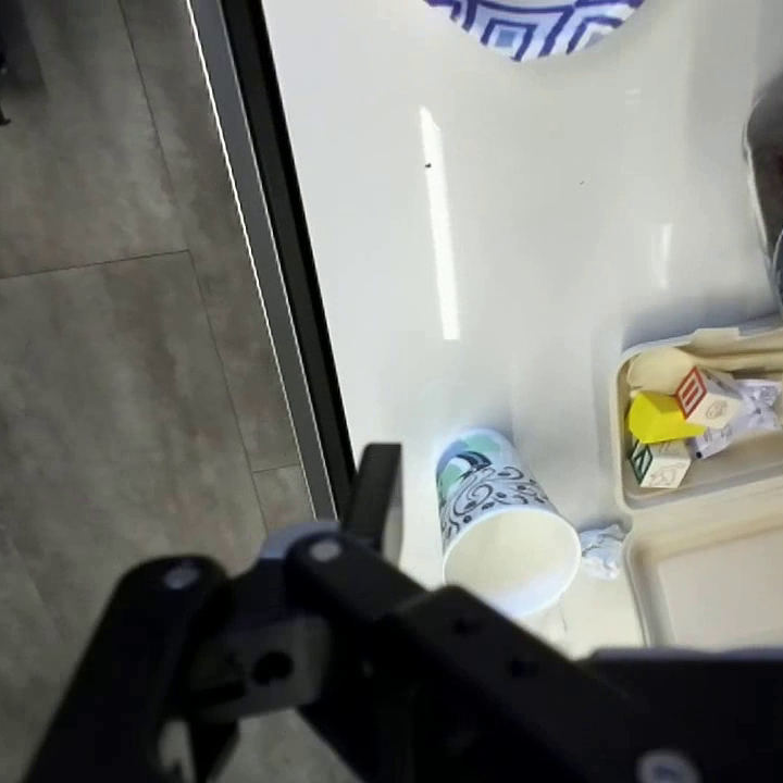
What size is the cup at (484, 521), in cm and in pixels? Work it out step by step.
Physical span ≈ 12.2 cm
Edges: (439, 460), (548, 607)
Span in pixels = √((548 - 439)² + (607 - 460)²) = 183 px
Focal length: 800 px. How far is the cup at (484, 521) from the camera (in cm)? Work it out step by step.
Depth = focal length · physical span / span in pixels = 800 · 12.2 / 183 = 53.3 cm
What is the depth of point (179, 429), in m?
1.496
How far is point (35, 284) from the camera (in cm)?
131.4
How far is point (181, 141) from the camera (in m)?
1.266
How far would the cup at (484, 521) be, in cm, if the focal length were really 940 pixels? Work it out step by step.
Depth = focal length · physical span / span in pixels = 940 · 12.2 / 183 = 62.7 cm
